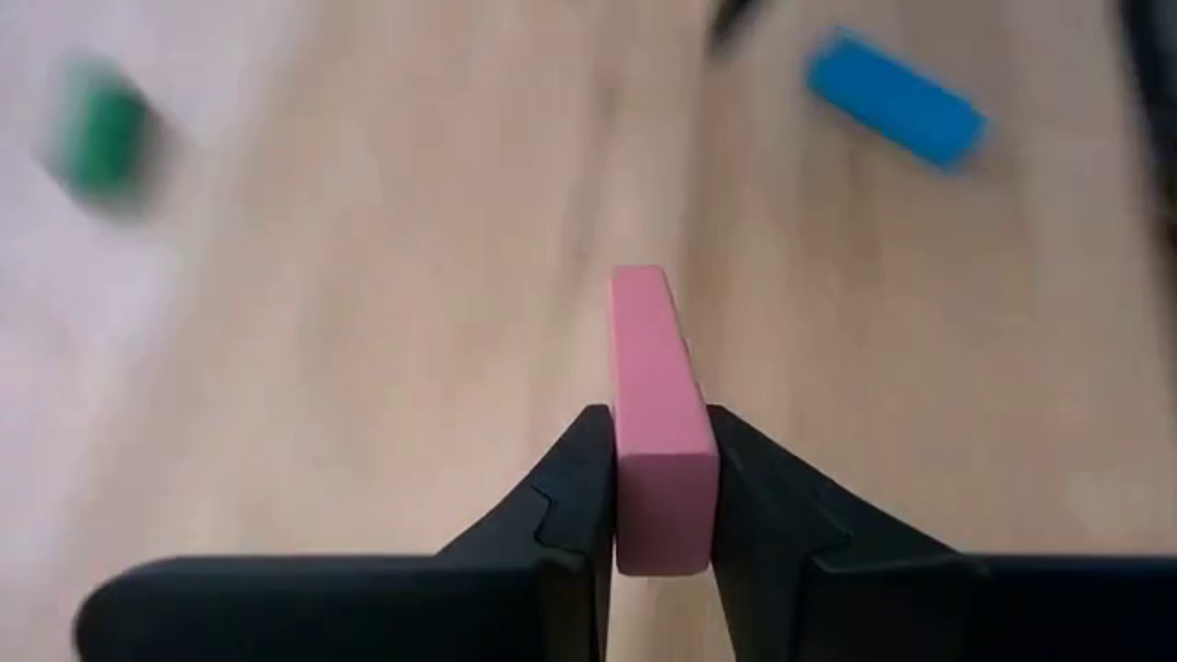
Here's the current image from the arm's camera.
need width of the pink block at <668, 456>
In cm, please. Tell me briefly. My estimate is 1.4 cm.
what depth is the pink block at <668, 456> at
In cm, please. Tell me briefly. I'd say 8.2 cm.
